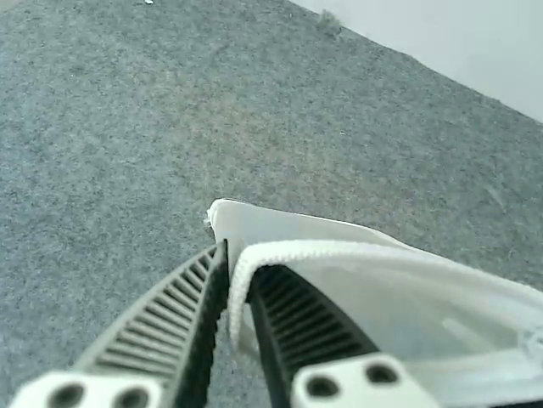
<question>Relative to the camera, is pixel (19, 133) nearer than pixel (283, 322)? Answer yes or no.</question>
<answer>No.</answer>
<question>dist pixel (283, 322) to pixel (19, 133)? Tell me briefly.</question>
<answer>The estimated distance from pixel (19, 133) to pixel (283, 322) is 32.1 centimeters.</answer>
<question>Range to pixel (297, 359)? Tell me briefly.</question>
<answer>Pixel (297, 359) appears at a camera distance of 8.7 centimeters.</answer>
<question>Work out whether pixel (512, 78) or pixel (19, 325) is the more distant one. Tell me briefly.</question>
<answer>Comparing how far pixel (512, 78) and pixel (19, 325) are from the camera, the farther is pixel (512, 78).</answer>
